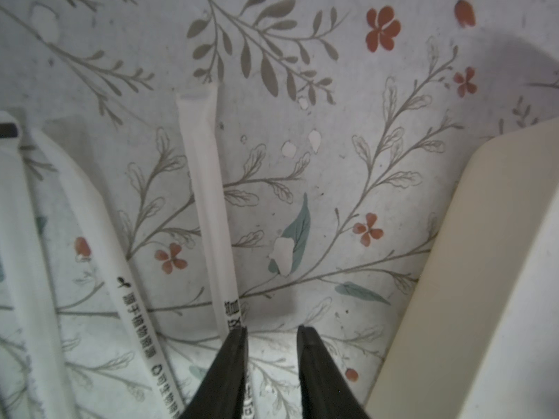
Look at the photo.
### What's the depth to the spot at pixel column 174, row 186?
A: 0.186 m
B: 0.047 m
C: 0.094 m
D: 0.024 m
C

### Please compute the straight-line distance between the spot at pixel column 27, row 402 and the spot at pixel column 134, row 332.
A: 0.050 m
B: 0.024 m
A

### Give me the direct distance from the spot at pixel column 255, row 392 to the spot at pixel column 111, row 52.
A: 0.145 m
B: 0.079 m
A

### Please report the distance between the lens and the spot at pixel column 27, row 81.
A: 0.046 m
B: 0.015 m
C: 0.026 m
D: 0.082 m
D

